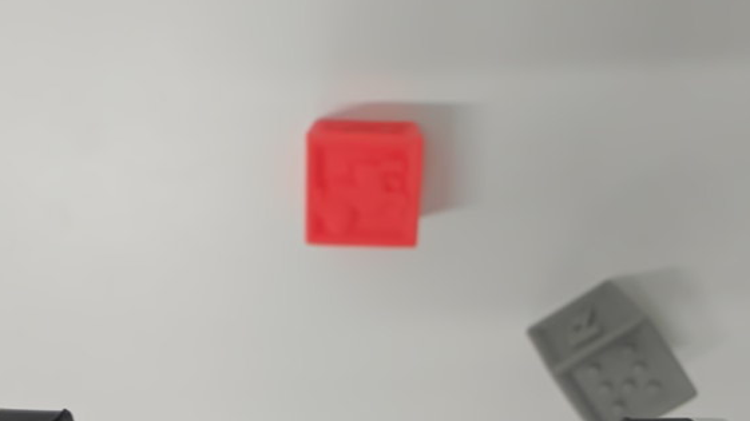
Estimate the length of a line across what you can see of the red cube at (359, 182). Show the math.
Real size ~ 5.3 cm
Opposite edges: (308, 182), (421, 184)
Apparent size = sqrt((421 - 308)**2 + (184 - 182)**2) = 113 px
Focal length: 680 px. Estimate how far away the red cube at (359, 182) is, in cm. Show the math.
Distance from the camera = focal length * real size / apparent size = 680 * 5.3 / 113 = 31.9 cm
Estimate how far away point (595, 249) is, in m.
0.376
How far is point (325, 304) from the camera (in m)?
0.388
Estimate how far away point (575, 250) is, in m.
0.377
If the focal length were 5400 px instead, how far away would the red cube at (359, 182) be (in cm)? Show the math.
Distance from the camera = focal length * real size / apparent size = 5400 * 5.3 / 113 = 253.3 cm
